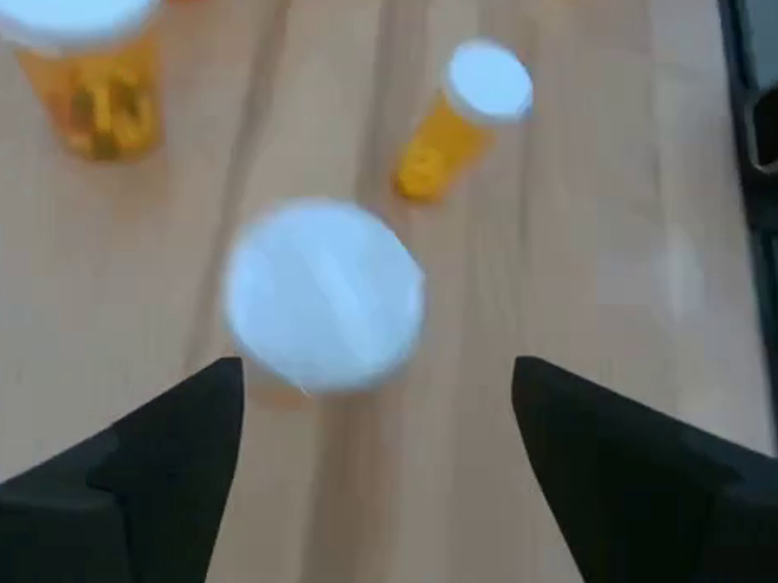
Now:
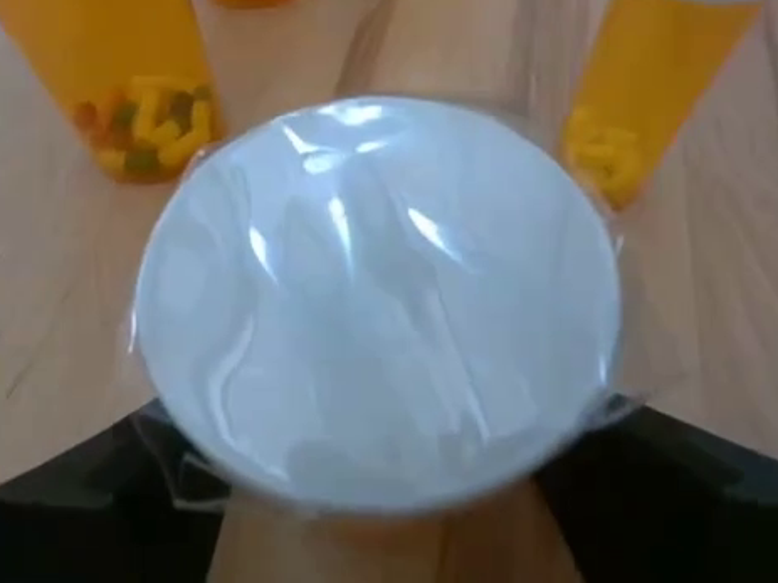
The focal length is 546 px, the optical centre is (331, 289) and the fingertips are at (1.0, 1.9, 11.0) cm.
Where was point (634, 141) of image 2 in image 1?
[443, 161]
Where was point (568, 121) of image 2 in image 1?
[408, 146]
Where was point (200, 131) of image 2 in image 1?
[148, 124]
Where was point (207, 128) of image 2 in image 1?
[152, 120]
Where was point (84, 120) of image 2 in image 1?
[52, 104]
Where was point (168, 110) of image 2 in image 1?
[119, 100]
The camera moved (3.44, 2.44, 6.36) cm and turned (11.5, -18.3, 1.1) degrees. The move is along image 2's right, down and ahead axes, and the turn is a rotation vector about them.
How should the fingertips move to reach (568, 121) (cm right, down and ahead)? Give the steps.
Match in image 1: (408, 146)
Lens distortion: small
With the camera's turn undone = (408, 146) rotated by (-11.5, 18.3, -1.1) degrees = (594, 248)
Shift in y = 248 - 121 = 127 px
Pixels from centre = 248 - 289 = -41 px
Depth = (focal length * move down - pixels from centre * move ahead) / shift = (546 * 2.44 - (-41) * 6.36) / 127 = (1332.24 - (-260.76)) / 127 = 1593 / 127 = 12.5 cm
Right of the camera = (x - centre x) * depth / focal length = (568 - 331) * 12.5 / 546 = 5.4 cm
Down from the camera = (y - centre y) * depth / focal length = (121 - 289) * 12.5 / 546 = -3.8 cm
From the fingertips = (right, down, depth) - fingertips = (5.4, -3.8, 12.5) - (1.0, 1.9, 11.0) = (4.4, -5.7, 1.5) cm
If I closed now, would that point be between the fingertips? no
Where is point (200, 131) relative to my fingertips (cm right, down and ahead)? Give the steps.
Match in image 1: (148, 124)
Lens distortion: small
With the camera's turn undone = (148, 124) rotated by (-11.5, 18.3, -1.1) degrees = (331, 246)
Shift in x = 331 - 200 = 131 px
Pixels from centre = 331 - 331 = 0 px
Depth = (focal length * move right - pixels from centre * move ahead) / shift = (546 * 3.44 - 0 * 6.36) / 131 = (1878.24 - 0) / 131 = 1878.24 / 131 = 14.3 cm
Right of the camera = (x - centre x) * depth / focal length = (200 - 331) * 14.3 / 546 = -3.4 cm
Down from the camera = (y - centre y) * depth / focal length = (131 - 289) * 14.3 / 546 = -4.1 cm
From the fingertips = (right, down, depth) - fingertips = (-3.4, -4.1, 14.3) - (1.0, 1.9, 11.0) = (-4.4, -6.0, 3.3) cm
If I closed now, would that point be between the fingertips? no
